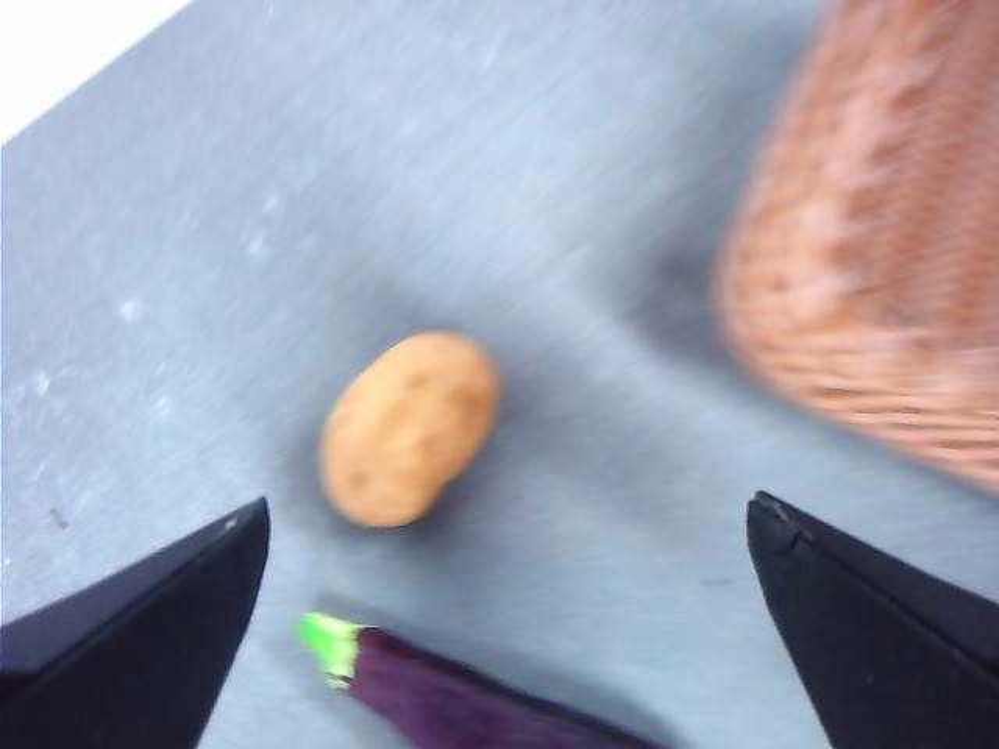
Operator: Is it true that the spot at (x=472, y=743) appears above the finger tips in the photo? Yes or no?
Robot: no
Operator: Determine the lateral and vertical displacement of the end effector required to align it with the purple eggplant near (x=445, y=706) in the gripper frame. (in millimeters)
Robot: left: 25 millimeters / down: 141 millimeters
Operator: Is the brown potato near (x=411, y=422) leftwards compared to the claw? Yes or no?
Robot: yes
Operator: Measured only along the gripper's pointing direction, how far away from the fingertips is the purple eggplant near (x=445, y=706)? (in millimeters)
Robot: 95 millimeters
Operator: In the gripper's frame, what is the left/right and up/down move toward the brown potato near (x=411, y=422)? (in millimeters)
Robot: left: 42 millimeters / down: 51 millimeters
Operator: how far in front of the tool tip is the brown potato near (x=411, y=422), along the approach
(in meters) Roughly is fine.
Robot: 0.16 meters
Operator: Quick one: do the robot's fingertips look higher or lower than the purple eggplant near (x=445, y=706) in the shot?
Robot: higher
